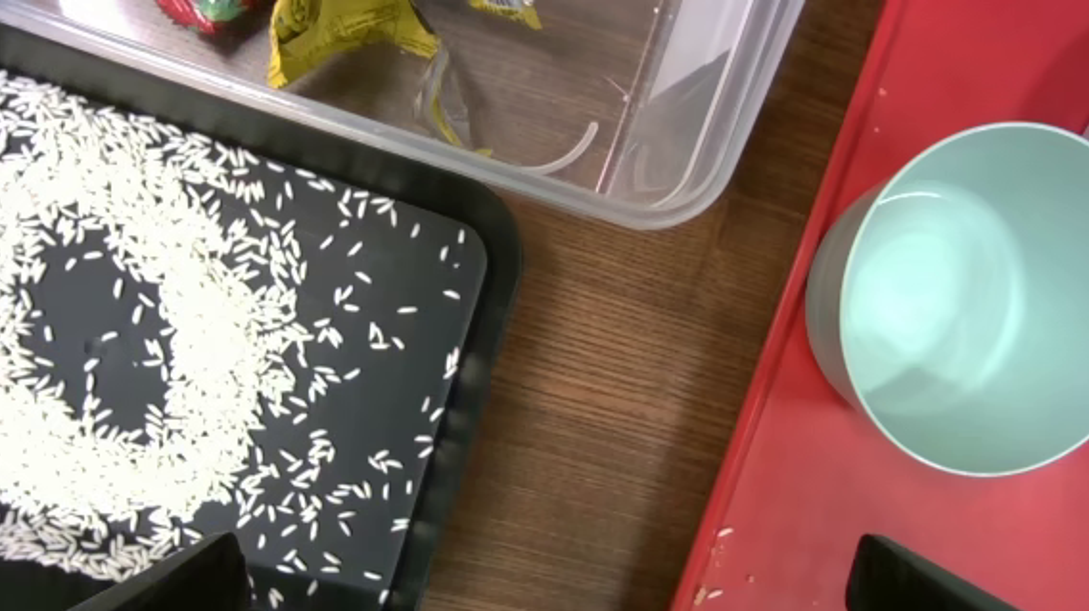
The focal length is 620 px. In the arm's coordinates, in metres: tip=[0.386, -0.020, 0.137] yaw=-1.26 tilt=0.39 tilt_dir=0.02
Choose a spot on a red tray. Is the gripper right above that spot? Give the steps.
Red tray: at (1047, 535)
Going straight down, the gripper lands at: (507, 402)
Gap right in the picture: about 0.240 m
Gap up in the picture: about -0.063 m
Picture right, in the arm's axes = (cos(yaw), sin(yaw)) = (cos(-1.26), sin(-1.26)) = (0.306, -0.952)
Picture up, in the arm's axes = (-sin(yaw), cos(yaw)) = (0.952, 0.306)
Move = gap right * picture right + gap up * picture up = 0.240 * (0.306, -0.952) + (-0.063) * (0.952, 0.306) = (0.013, -0.248) m
New position = tip + move = (0.386, -0.020) + (0.013, -0.248) = (0.399, -0.268) m
Length of the move = sqrt(0.013^2 + (-0.248)^2) = 0.248 m
Lined up (within 0.02 m)? 0.248 >= 0.02, so no
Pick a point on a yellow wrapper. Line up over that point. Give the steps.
Yellow wrapper: at (311, 35)
Going straight down, the gripper lands at: (507, 402)
Gap right in the picture: about -0.059 m
Gap up in the picture: about 0.115 m
Picture right, in the arm's axes = (cos(yaw), sin(yaw)) = (cos(-1.26), sin(-1.26)) = (0.306, -0.952)
Picture up, in the arm's axes = (-sin(yaw), cos(yaw)) = (0.952, 0.306)
Move = gap right * picture right + gap up * picture up = -0.059 * (0.306, -0.952) + 0.115 * (0.952, 0.306) = (0.091, 0.091) m
New position = tip + move = (0.386, -0.020) + (0.091, 0.091) = (0.477, 0.071) m
Length of the move = sqrt(0.091^2 + 0.091^2) = 0.129 m
Lined up to begin with (within 0.02 m)? 0.129 >= 0.02, so no
